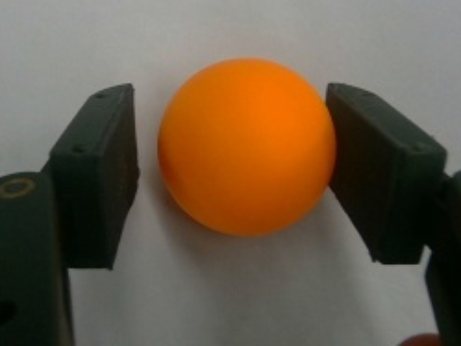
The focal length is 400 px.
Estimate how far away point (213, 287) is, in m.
0.11
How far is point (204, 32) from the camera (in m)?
0.12
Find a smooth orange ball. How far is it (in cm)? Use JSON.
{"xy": [247, 134], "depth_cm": 7.7}
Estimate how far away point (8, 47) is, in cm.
12.0
